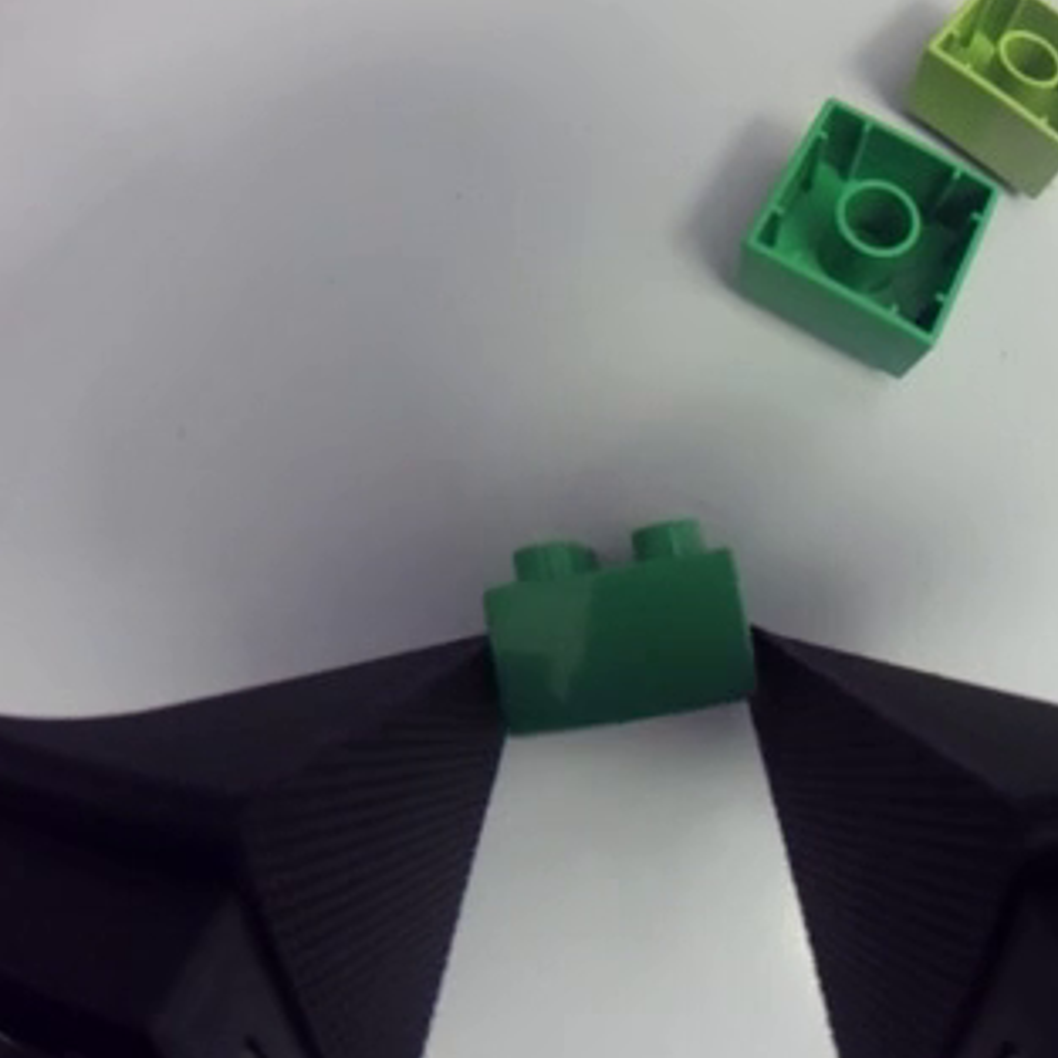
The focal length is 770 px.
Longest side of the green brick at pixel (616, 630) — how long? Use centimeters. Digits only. 4
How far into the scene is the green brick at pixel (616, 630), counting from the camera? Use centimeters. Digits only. 12
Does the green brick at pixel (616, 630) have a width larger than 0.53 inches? Yes.
